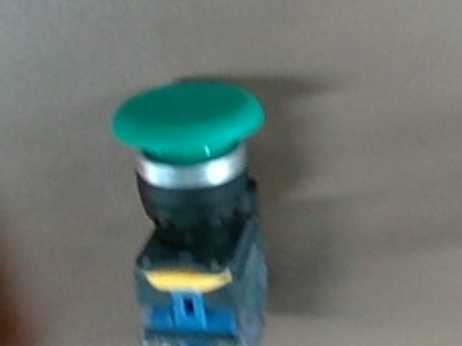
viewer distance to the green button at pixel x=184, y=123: 19.4 cm
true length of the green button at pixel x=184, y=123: 3.7 cm
